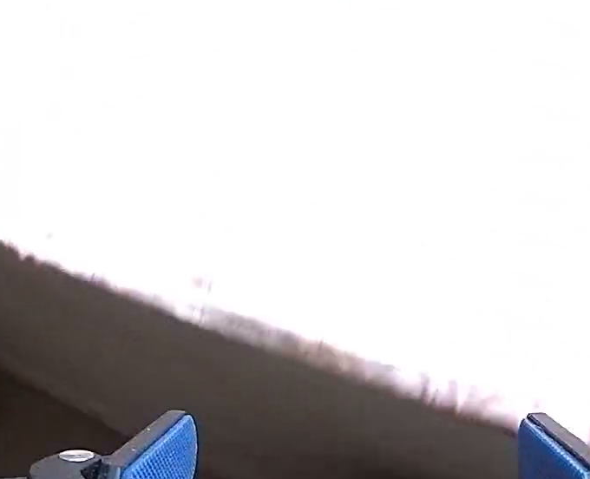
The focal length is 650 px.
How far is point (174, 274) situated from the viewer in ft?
0.79

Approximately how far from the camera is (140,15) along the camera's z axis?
30.5 centimetres

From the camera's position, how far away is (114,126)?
27.2cm

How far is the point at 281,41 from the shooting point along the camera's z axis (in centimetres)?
30.5

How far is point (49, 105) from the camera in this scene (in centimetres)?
26.2

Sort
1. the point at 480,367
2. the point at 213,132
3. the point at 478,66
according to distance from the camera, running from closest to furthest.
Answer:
the point at 480,367 < the point at 213,132 < the point at 478,66

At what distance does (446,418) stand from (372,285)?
0.06m

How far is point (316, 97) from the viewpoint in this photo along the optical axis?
0.29 meters

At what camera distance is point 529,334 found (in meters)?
0.23

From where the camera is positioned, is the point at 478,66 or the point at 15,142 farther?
the point at 478,66

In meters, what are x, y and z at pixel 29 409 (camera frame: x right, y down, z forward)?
(-0.386, 0.237, 0.853)

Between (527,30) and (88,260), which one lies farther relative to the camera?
(527,30)

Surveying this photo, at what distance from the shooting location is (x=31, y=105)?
0.26m

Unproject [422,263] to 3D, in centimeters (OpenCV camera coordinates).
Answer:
(4.9, 0.9, 24.8)

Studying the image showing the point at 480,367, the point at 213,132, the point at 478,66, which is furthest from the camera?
the point at 478,66

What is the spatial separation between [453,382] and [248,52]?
0.18 m

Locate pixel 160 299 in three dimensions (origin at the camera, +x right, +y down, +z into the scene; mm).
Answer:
(-50, 22, 237)

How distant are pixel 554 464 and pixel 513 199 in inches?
6.89

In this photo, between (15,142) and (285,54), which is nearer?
(15,142)

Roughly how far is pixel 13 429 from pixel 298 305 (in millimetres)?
763

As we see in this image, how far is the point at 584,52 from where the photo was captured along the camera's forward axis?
0.32 meters

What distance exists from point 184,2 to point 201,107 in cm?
7.5

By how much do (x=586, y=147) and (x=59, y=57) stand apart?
246 mm
